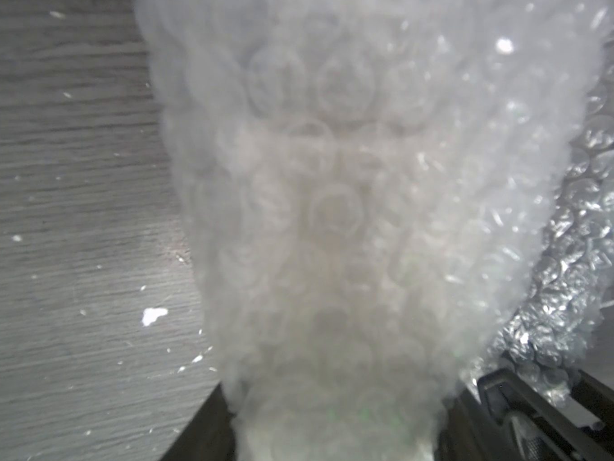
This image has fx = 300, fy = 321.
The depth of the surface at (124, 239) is 10.7 centimeters.
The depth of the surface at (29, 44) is 8.1 centimeters.
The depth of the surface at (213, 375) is 13.9 centimeters.
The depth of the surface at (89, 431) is 14.4 centimeters.
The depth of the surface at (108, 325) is 12.2 centimeters.
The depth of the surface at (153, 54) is 8.3 centimeters.
